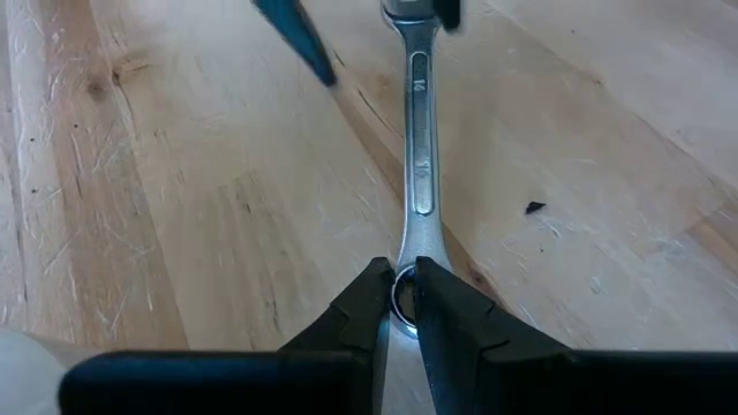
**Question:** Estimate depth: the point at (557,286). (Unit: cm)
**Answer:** 9.7 cm

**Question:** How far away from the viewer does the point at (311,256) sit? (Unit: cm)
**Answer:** 10.3 cm

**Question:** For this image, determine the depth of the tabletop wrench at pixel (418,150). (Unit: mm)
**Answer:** 115 mm

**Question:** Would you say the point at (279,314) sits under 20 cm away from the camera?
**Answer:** yes

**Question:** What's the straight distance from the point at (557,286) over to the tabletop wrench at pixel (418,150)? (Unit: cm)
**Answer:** 5.4 cm

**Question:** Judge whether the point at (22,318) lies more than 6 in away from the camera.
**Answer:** no

